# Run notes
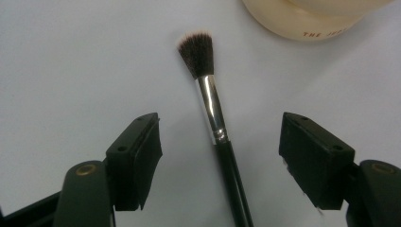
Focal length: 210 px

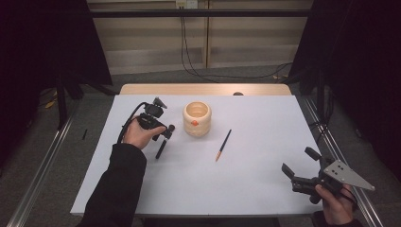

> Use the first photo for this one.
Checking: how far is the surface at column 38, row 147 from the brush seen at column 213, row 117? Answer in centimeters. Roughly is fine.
~12 centimeters
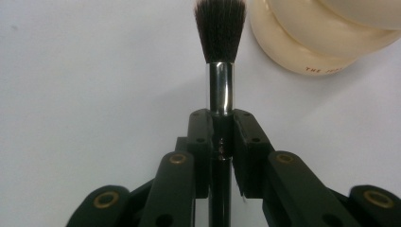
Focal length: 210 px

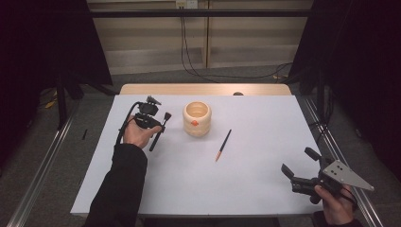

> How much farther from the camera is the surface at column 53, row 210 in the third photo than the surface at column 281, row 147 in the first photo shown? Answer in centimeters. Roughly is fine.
3 centimeters
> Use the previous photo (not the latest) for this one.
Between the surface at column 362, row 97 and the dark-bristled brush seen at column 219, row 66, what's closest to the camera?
the dark-bristled brush seen at column 219, row 66
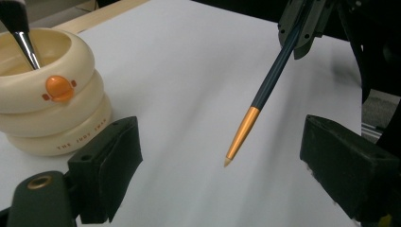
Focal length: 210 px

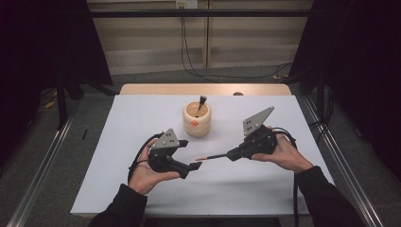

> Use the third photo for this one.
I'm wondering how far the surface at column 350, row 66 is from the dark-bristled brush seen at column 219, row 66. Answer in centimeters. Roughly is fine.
~17 centimeters
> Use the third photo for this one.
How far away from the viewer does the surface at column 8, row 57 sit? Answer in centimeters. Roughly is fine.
~15 centimeters
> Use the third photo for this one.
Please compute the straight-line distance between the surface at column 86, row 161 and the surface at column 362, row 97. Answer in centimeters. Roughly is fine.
~23 centimeters
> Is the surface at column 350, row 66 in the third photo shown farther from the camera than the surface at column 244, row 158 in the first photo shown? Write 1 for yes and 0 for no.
1
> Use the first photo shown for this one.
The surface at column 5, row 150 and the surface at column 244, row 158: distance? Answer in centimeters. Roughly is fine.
~16 centimeters
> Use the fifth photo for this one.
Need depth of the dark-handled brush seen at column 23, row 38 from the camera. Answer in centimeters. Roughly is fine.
~19 centimeters
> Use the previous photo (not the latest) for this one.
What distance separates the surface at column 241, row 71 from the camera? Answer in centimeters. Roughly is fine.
~34 centimeters
